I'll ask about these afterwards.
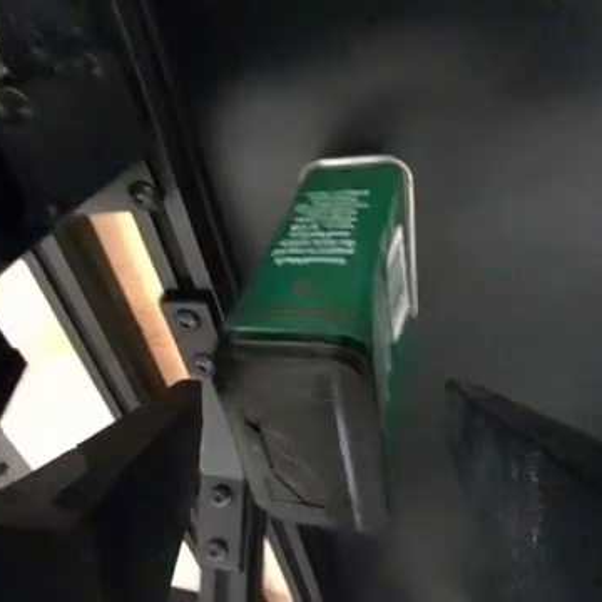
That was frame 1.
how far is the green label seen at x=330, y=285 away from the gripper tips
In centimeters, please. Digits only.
2.4

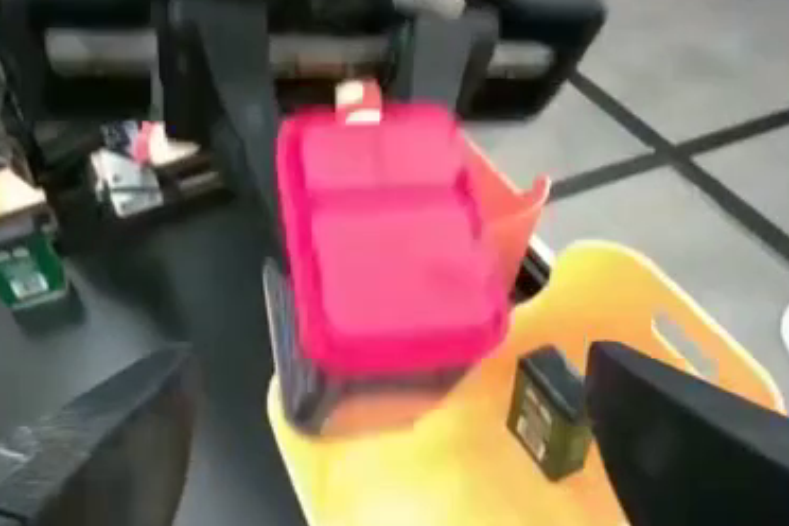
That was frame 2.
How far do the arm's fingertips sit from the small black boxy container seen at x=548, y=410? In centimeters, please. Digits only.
37.5

